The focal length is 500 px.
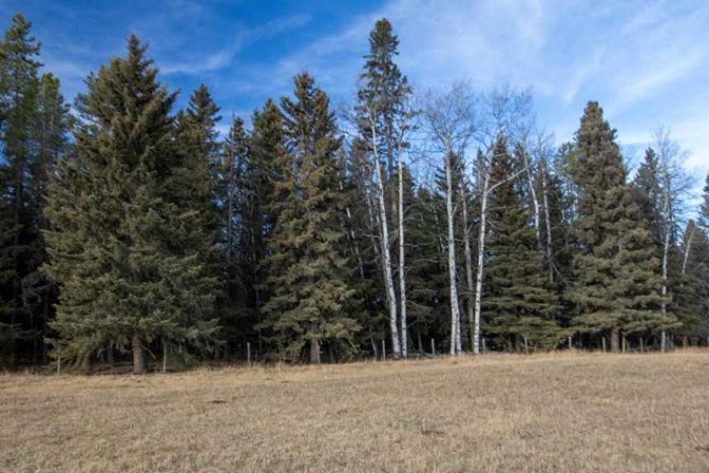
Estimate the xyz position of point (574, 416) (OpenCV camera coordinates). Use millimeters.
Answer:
(3883, 3219, 8998)

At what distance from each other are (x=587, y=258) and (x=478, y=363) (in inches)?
607

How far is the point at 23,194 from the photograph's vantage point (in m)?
27.8

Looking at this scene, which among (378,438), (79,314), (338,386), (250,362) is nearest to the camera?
(378,438)

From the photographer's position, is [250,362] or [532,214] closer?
[250,362]

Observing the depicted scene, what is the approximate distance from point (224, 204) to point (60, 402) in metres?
21.7

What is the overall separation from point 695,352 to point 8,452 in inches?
1178

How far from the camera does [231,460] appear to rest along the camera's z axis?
5.92 m

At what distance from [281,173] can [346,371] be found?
46.0ft

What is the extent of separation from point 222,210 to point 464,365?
17992 mm

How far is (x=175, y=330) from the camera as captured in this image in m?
18.3

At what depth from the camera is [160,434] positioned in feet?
23.9

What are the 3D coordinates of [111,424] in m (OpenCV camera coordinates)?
(-4.12, 3.19, 7.93)

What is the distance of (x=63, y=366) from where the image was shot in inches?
864

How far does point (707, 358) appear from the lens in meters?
19.8

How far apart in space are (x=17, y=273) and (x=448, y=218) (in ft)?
73.7

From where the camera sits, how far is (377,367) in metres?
18.9

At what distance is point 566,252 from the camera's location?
35443mm

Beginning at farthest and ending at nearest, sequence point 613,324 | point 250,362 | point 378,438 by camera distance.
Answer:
point 613,324 → point 250,362 → point 378,438

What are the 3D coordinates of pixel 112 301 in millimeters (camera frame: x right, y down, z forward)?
(-8924, 2388, 17564)

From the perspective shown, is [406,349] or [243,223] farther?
[243,223]

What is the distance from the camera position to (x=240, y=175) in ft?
103

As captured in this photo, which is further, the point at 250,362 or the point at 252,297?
the point at 252,297
